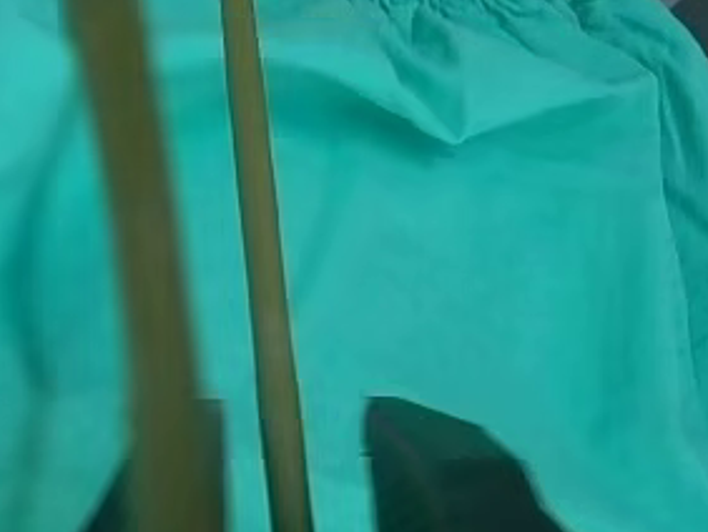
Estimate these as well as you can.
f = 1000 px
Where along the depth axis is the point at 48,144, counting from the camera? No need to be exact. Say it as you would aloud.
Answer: sixteen centimetres
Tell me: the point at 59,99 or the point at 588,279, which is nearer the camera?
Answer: the point at 59,99
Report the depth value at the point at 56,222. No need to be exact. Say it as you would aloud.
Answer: sixteen centimetres
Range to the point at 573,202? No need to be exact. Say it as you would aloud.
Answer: twenty-two centimetres
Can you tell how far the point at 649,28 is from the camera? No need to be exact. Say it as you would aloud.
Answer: twenty-five centimetres
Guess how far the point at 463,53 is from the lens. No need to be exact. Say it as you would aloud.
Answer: twenty-one centimetres
